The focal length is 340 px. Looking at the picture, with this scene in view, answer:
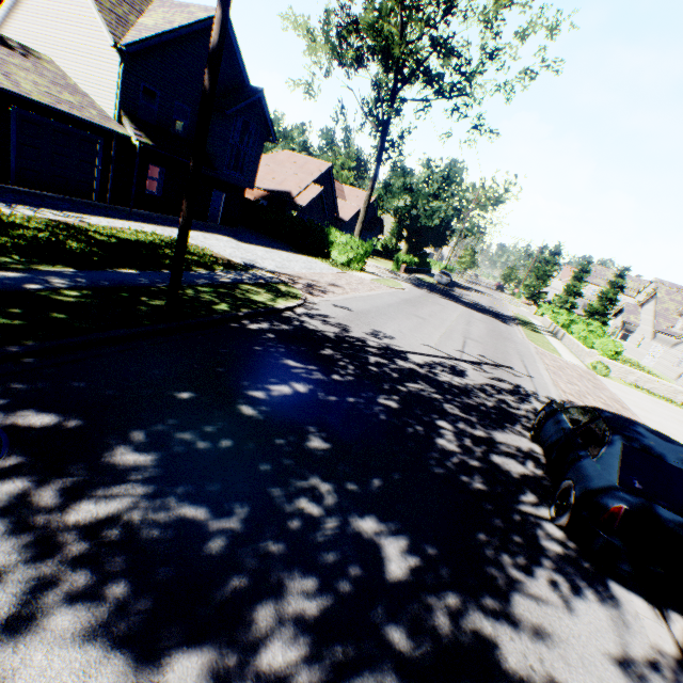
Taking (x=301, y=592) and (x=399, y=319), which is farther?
(x=399, y=319)

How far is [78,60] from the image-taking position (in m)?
16.7

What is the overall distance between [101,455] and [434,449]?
16.2ft

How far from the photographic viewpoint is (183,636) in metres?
2.51

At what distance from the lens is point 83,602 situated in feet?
8.21

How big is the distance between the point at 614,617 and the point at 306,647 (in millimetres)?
3780

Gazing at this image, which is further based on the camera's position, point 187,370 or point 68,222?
point 68,222

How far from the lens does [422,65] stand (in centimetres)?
1880

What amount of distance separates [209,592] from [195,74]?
24.4 m

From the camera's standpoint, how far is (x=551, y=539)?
4895 mm

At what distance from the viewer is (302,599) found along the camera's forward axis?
9.93 feet

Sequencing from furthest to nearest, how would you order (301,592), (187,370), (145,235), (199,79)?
(199,79) → (145,235) → (187,370) → (301,592)

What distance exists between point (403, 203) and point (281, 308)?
115 ft

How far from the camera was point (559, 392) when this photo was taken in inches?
496

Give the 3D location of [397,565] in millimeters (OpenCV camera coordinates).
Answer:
(601, 2398, 3662)

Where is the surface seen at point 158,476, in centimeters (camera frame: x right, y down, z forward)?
(-198, 146, 370)

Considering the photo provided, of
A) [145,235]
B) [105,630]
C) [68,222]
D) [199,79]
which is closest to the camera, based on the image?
[105,630]

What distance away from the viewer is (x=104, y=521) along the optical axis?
308 centimetres

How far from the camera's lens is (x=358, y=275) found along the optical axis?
77.3 feet

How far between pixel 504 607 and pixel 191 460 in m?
3.80

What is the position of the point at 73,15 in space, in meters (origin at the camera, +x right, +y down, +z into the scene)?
(-12.80, -15.54, 16.28)

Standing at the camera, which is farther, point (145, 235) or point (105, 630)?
point (145, 235)

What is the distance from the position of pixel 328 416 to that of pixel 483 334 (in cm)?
1538
